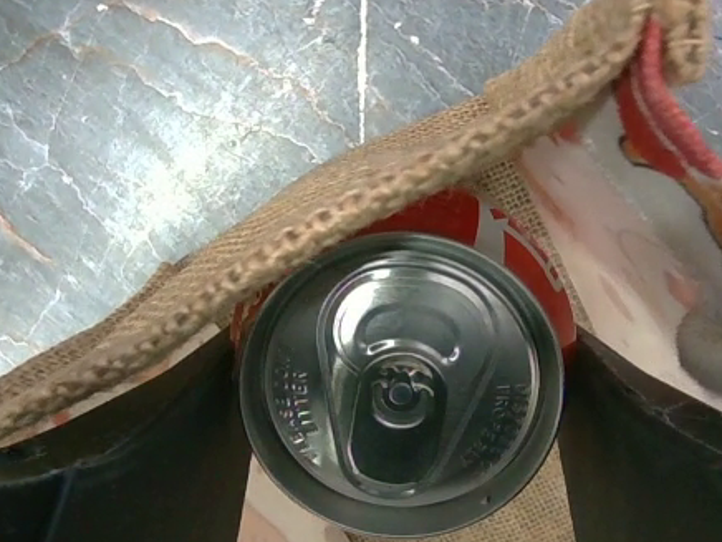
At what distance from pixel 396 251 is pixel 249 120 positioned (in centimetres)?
12.2

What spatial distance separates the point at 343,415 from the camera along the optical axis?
117 millimetres

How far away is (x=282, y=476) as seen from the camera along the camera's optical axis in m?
0.121

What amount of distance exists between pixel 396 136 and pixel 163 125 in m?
0.079

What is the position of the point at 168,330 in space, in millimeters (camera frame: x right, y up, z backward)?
(-35, -11, -120)

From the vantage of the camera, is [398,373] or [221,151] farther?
[221,151]

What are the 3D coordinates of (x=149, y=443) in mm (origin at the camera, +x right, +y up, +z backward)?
(-28, -23, -87)

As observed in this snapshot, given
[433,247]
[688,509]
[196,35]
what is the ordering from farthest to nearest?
[196,35]
[433,247]
[688,509]

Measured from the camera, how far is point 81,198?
0.758 feet

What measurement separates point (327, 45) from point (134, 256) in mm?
99

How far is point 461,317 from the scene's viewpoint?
0.116 m

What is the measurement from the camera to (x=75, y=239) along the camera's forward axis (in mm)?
234

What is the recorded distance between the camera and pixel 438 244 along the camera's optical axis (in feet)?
0.373

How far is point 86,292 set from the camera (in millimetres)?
238

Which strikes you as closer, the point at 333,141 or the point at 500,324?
the point at 500,324

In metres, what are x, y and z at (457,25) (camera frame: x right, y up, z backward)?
(0.031, 0.078, -0.204)

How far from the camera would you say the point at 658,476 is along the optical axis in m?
0.083

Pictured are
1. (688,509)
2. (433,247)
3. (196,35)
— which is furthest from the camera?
(196,35)

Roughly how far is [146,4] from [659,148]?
0.571ft

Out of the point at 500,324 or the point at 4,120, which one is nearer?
the point at 500,324

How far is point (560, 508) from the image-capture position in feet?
0.757
